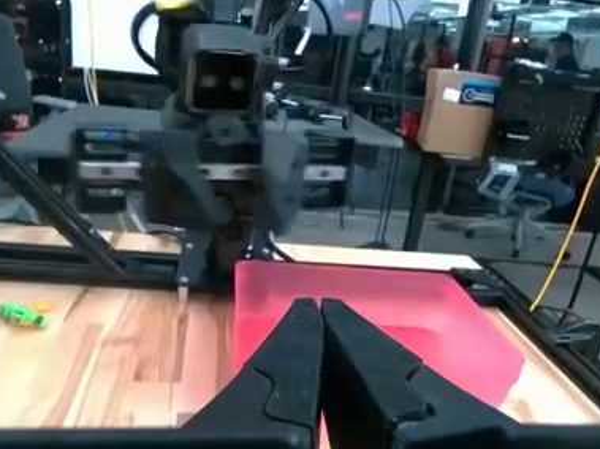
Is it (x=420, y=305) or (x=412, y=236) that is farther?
(x=412, y=236)

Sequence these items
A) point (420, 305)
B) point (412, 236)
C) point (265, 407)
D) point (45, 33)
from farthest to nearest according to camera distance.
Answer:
point (45, 33) > point (412, 236) > point (420, 305) > point (265, 407)

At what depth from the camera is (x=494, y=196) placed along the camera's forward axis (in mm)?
3529

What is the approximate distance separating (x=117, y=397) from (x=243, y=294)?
19.7 centimetres

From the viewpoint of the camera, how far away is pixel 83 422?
1.301 ft

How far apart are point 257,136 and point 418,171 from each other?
236.4 cm

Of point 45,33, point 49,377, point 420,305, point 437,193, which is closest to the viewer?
point 49,377

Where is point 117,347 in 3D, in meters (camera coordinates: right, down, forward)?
(-0.181, 0.122, 0.500)

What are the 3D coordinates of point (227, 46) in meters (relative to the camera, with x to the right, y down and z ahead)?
(-0.046, -0.111, 0.320)

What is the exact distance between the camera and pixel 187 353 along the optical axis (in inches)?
19.98

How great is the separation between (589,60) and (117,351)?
4271mm

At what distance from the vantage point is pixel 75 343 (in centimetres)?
49.5

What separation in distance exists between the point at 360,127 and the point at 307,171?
799 millimetres

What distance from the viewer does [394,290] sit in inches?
23.96

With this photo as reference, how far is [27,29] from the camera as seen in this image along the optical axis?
10.206ft

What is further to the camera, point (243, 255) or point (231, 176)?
point (243, 255)

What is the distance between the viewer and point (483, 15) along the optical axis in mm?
3569

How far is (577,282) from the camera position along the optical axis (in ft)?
9.603

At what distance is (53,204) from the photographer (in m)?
0.581

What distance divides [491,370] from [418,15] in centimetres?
359.8

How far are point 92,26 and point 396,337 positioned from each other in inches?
109.92

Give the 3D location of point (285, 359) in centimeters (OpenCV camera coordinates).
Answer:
(-0.2, 2.0, 7.5)

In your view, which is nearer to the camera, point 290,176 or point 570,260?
point 290,176
